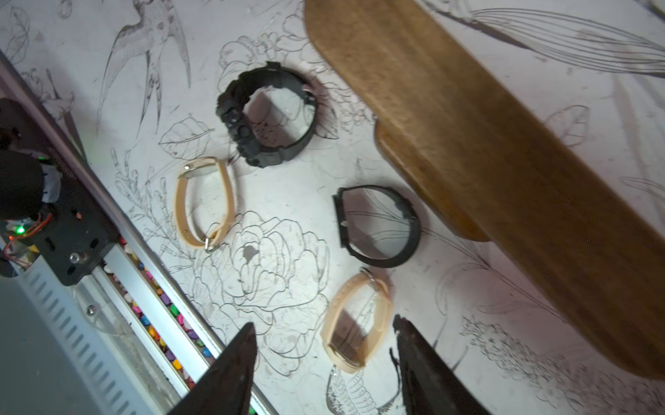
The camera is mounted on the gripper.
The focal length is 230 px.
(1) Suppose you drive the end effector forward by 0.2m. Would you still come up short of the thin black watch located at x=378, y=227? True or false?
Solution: False.
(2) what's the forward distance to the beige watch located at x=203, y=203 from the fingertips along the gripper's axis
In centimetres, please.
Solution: Approx. 13.8cm.
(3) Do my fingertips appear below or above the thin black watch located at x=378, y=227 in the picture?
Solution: Below.
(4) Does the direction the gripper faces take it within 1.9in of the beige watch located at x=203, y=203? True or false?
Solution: False.
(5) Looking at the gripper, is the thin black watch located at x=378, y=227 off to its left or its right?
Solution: Right.
